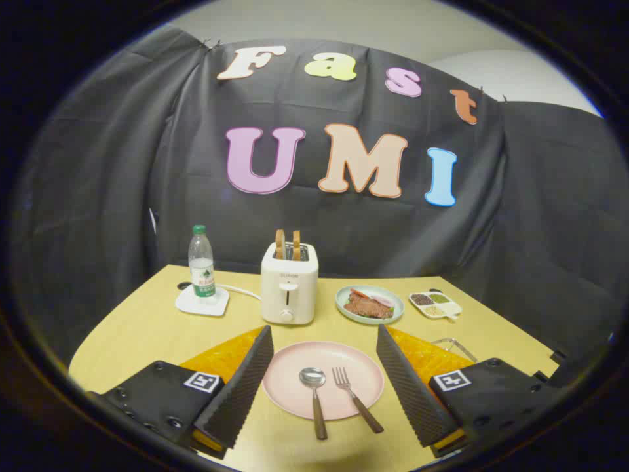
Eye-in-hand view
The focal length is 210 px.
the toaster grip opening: 0.11 m
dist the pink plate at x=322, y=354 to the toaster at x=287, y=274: 0.19 m
